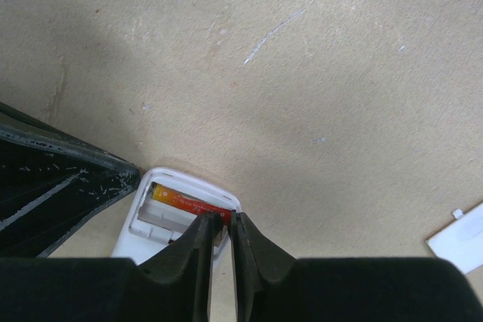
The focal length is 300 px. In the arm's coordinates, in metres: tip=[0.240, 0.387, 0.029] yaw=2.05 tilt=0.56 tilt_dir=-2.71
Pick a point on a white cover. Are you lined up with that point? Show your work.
White cover: at (474, 233)
Going straight down, the gripper lands at: (222, 211)
Error right in the image ≈ 0.149 m
Error up in the image ≈ -0.022 m
Image right, in the arm's axes = (cos(yaw), sin(yaw)) = (cos(2.05), sin(2.05)) = (-0.461, 0.887)
Image up, in the arm's axes = (-sin(yaw), cos(yaw)) = (-0.887, -0.461)
Move = error right × image right + error up × image up = 0.149 × (-0.461, 0.887) + (-0.022) × (-0.887, -0.461) = (-0.049, 0.142) m
Target = tip + move = (0.240, 0.387) + (-0.049, 0.142) = (0.191, 0.529) m
Distance to move = √((-0.049)² + 0.142²) = 0.150 m
Lined up (within 0.02 m)? 0.150 ≥ 0.02, so no
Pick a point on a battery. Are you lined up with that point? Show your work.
Battery: at (187, 200)
Going straight down, the gripper lands at: (222, 211)
Error right in the image ≈ -0.017 m
Error up in the image ≈ 0.006 m
Image right, in the arm's axes = (cos(yaw), sin(yaw)) = (cos(2.05), sin(2.05)) = (-0.461, 0.887)
Image up, in the arm's axes = (-sin(yaw), cos(yaw)) = (-0.887, -0.461)
Move = error right × image right + error up × image up = -0.017 × (-0.461, 0.887) + 0.006 × (-0.887, -0.461) = (0.003, -0.018) m
Target = tip + move = (0.240, 0.387) + (0.003, -0.018) = (0.243, 0.369) m
Distance to move = √(0.003² + (-0.018)²) = 0.018 m
Lined up (within 0.02 m)? 0.018 < 0.02, so yes
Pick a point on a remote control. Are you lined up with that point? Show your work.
Remote control: at (139, 234)
Going straight down, the gripper lands at: (222, 211)
Error right in the image ≈ -0.042 m
Error up in the image ≈ -0.011 m
Image right, in the arm's axes = (cos(yaw), sin(yaw)) = (cos(2.05), sin(2.05)) = (-0.461, 0.887)
Image up, in the arm's axes = (-sin(yaw), cos(yaw)) = (-0.887, -0.461)
Move = error right × image right + error up × image up = -0.042 × (-0.461, 0.887) + (-0.011) × (-0.887, -0.461) = (0.029, -0.032) m
Target = tip + move = (0.240, 0.387) + (0.029, -0.032) = (0.269, 0.355) m
Distance to move = √(0.029² + (-0.032)²) = 0.043 m
Lined up (within 0.02 m)? 0.043 ≥ 0.02, so no
